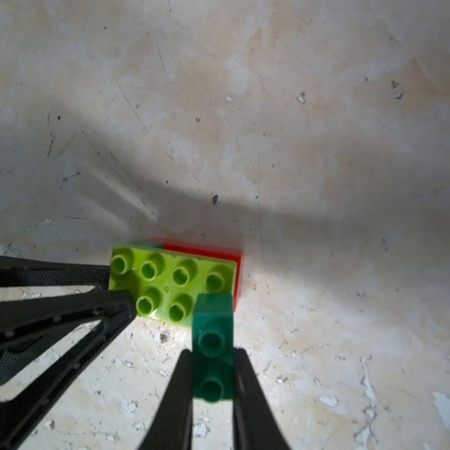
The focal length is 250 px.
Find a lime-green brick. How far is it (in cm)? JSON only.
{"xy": [163, 277], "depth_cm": 12.4}
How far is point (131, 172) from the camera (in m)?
0.177
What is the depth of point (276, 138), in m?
0.160
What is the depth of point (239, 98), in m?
0.164
